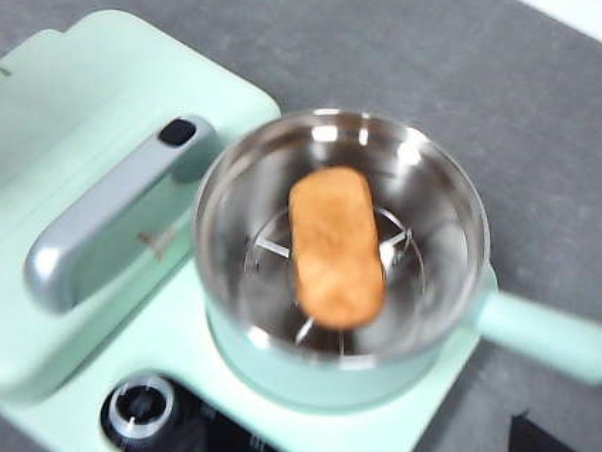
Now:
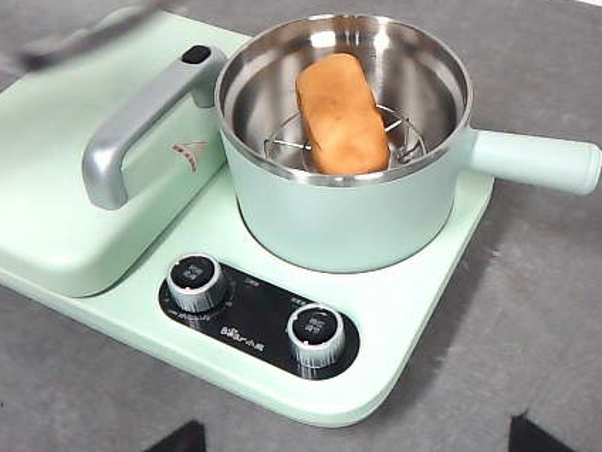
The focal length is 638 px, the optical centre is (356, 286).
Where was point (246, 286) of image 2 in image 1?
[200, 418]
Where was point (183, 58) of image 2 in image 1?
[161, 135]
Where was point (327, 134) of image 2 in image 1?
[316, 280]
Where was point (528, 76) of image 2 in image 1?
[553, 146]
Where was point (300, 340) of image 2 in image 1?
out of view
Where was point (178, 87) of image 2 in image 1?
[150, 176]
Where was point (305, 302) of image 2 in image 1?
[264, 450]
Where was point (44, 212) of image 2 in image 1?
out of view
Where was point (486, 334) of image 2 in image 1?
out of view
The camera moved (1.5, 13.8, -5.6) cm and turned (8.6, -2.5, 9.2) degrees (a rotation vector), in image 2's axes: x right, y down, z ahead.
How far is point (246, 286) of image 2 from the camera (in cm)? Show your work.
Same point in image 1: (200, 418)
Lens distortion: small
Corrected for the turn = (200, 418) rotated by (-8.6, 2.5, -9.2) degrees = (254, 542)
Parallax in y = 542 - 286 = 256 px
Pixels from centre = 542 - 286 = 256 px
Depth = (focal length * move down - pixels from centre * move ahead) / parallax = (638 * 13.8 - 256 * (-5.6)) / 256 = (8804.4 - (-1433.6)) / 256 = 10238 / 256 = 40.0 cm
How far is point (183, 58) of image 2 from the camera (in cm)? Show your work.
Same point in image 1: (161, 135)
Lens distortion: small
Corrected for the turn = (161, 135) rotated by (-8.6, 2.5, -9.2) degrees = (181, 264)
Parallax in y = 264 - 58 = 206 px
Pixels from centre = 264 - 286 = -22 px
Depth = (focal length * move down - pixels from centre * move ahead) / parallax = (638 * 13.8 - (-22) * (-5.6)) / 206 = (8804.4 - 123.2) / 206 = 8681.2 / 206 = 42.1 cm
